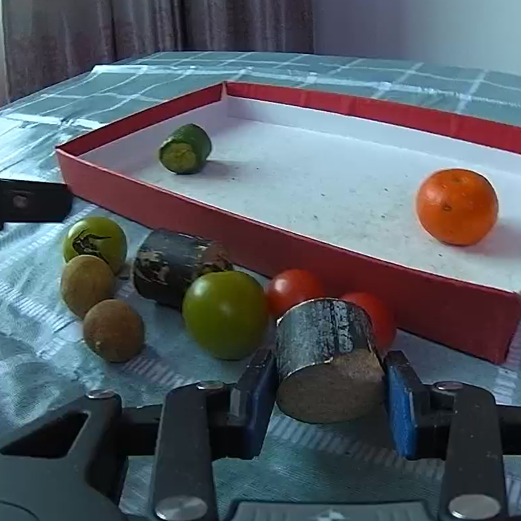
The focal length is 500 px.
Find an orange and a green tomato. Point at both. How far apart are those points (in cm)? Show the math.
Orange: at (454, 199), depth ≈ 24.8 cm
Green tomato: at (225, 305), depth ≈ 18.5 cm
Gap in the image plane ≈ 11.2 cm
Depth gap = 24.8 - 18.5 = 6.3 cm
Straight-line distance = sqrt(gap in the image plane^2 + depth gap^2) = sqrt(11.2^2 + 6.3^2) = 12.9 cm
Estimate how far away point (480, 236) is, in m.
0.25
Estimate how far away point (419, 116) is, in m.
0.36
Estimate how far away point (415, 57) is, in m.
1.25
